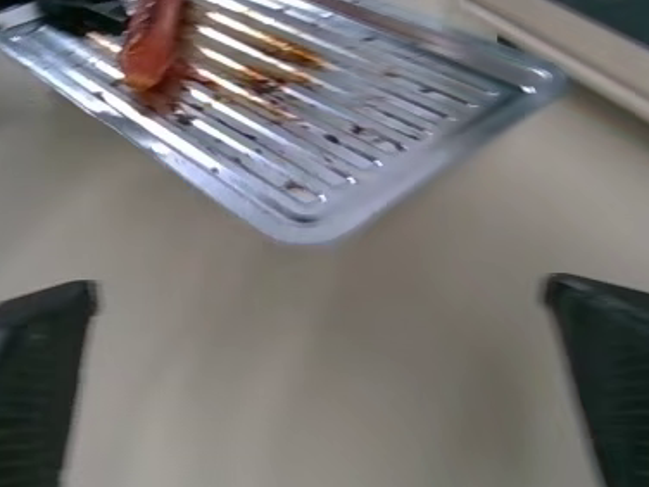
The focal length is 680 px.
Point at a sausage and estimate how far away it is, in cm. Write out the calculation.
Location: (149, 54)
Edges: (131, 20), (178, 32)
Span in pixels = √((178 − 131)² + (32 − 20)²) = 49 px
True span ≈ 1.9 cm
Distance = focal length × true span ÷ span in pixels = 680 × 1.9 ÷ 49 = 26.4 cm
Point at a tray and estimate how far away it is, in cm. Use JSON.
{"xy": [316, 106], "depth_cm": 24.3}
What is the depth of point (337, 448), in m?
0.213
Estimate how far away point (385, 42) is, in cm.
27.1
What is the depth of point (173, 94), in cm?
25.9
